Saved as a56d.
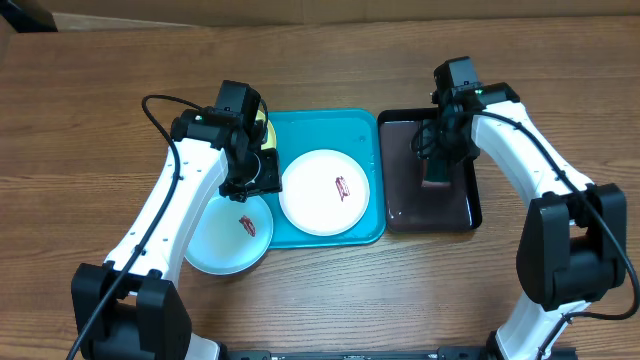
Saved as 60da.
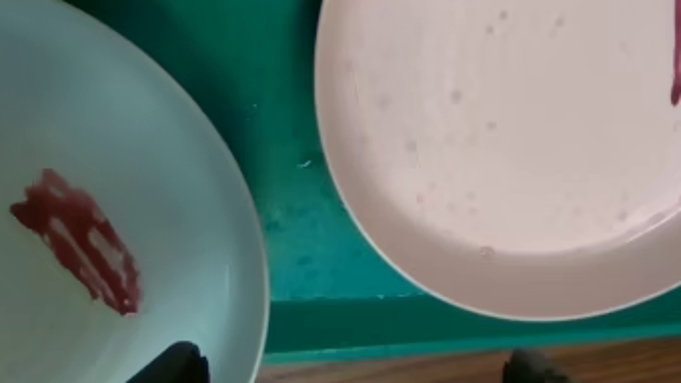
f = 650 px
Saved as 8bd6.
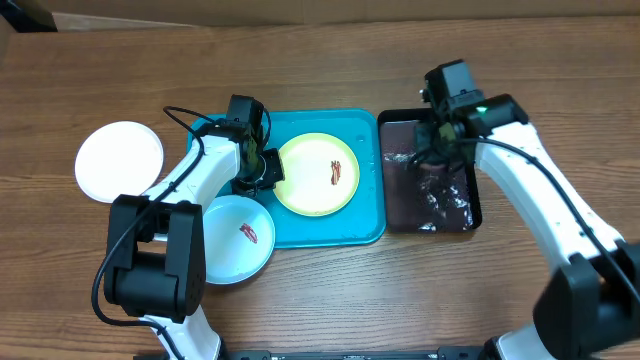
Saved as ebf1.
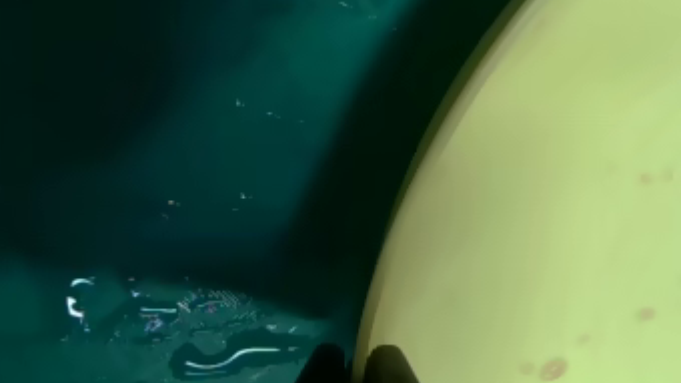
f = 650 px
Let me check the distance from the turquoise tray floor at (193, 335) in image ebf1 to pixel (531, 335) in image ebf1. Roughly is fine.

5 cm

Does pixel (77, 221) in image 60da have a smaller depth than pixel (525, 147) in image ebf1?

no

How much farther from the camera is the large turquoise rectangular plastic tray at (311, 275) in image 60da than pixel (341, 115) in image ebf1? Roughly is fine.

14 cm

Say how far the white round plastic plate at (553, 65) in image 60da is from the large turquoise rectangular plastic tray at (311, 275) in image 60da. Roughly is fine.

11 cm

